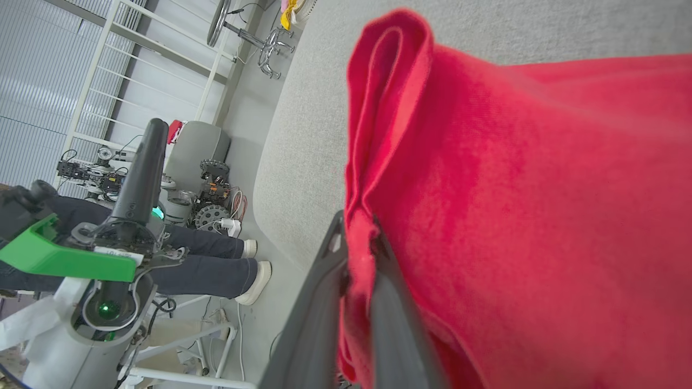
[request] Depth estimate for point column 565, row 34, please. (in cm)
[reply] 13.2
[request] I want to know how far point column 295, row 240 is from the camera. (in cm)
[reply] 32.8
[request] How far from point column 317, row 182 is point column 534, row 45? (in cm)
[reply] 22.3
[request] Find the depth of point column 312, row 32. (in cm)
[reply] 43.2
